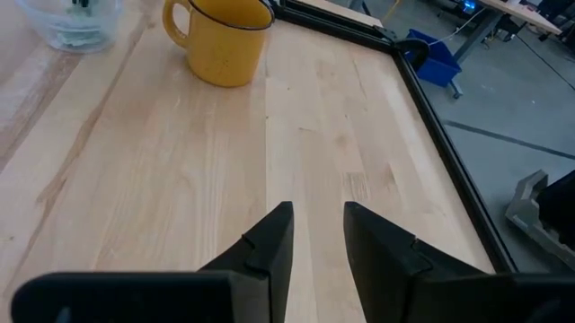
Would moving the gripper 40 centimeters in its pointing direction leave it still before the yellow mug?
no

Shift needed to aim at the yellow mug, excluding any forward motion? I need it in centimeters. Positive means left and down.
+9.1, -7.0

